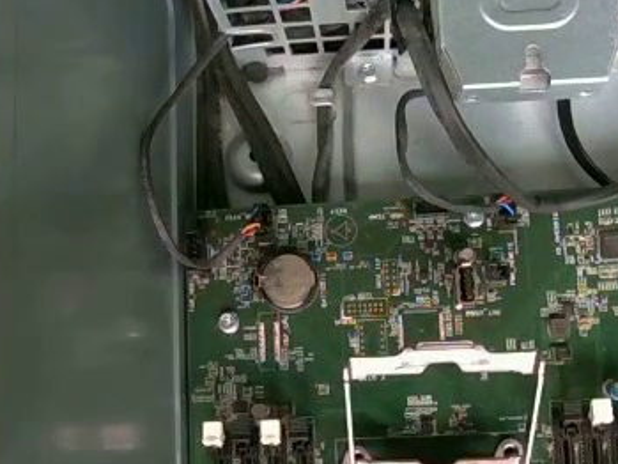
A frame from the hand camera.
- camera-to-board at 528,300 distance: 25 cm
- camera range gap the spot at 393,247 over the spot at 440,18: 7 cm
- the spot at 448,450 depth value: 25 cm
